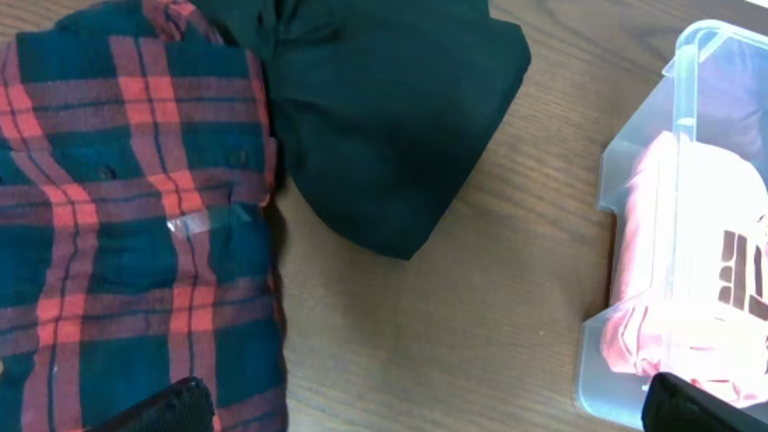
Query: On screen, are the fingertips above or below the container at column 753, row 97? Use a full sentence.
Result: The fingertips appear below the container at column 753, row 97 in the frame.
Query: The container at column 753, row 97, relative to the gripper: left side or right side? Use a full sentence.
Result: The container at column 753, row 97 is positioned to the gripper's right.
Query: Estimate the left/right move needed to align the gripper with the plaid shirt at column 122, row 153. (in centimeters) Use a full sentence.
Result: In the left-right direction, the plaid shirt at column 122, row 153 is displaced from the claw by 17.7 cm left.
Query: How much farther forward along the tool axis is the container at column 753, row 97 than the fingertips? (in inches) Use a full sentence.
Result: Projected onto the approach axis, the distance from the fingertips to the container at column 753, row 97 comes to 10.5 in.
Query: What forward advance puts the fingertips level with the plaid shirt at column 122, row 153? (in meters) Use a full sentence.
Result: Moving straight along its axis, the tool tip reaches the level of the plaid shirt at column 122, row 153 after 0.194 m.
